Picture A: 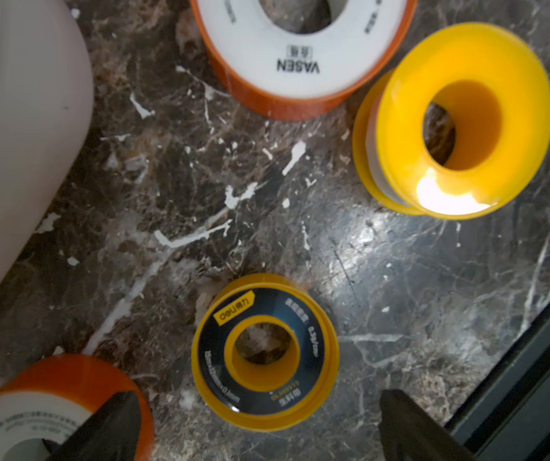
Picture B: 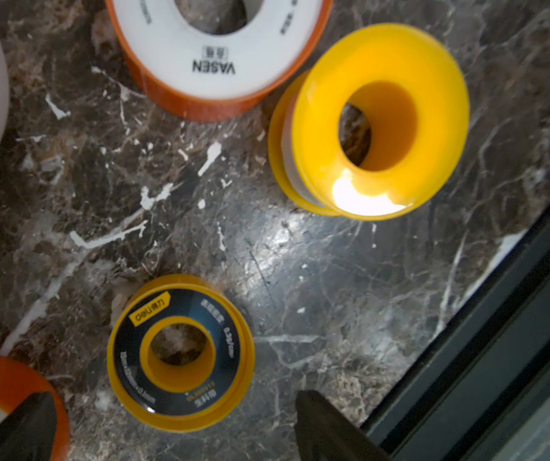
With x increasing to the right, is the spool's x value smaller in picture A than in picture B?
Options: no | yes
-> no
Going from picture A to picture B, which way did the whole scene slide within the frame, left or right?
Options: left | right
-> left
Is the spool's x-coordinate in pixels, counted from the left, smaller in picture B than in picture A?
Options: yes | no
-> yes
